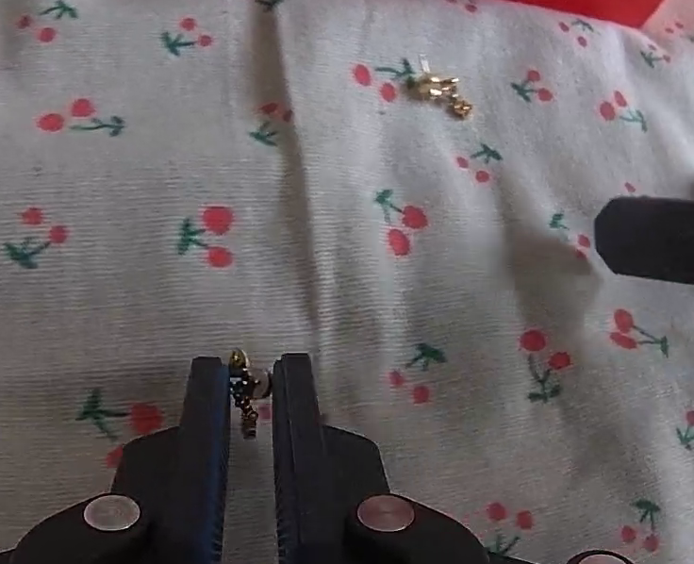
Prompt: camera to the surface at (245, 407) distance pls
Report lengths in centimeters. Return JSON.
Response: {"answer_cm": 12.5}

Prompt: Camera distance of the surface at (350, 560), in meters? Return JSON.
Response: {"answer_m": 0.078}

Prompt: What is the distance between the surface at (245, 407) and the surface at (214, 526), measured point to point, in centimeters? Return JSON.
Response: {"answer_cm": 4.5}

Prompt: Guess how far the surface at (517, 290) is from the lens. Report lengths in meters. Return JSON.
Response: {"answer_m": 0.161}

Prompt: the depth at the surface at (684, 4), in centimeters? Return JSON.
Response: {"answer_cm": 23.0}

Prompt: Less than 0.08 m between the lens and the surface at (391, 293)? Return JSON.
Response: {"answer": false}

